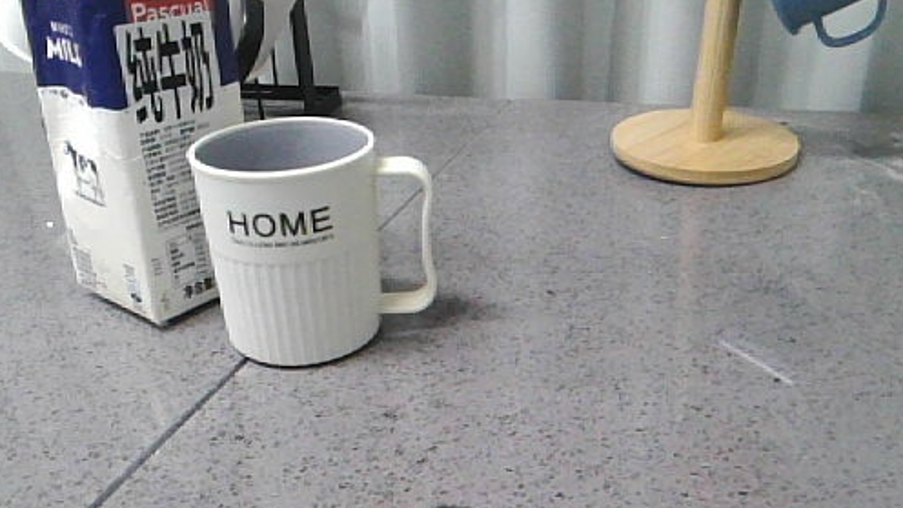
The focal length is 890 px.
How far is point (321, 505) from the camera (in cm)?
33.4
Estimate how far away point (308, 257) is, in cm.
38.8
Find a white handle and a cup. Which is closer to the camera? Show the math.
White handle: at (401, 301), depth ≈ 44.1 cm
Cup: at (284, 182), depth ≈ 36.8 cm
Depths: 36.8 < 44.1
Closer to the camera: cup
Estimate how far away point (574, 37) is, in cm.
77.4
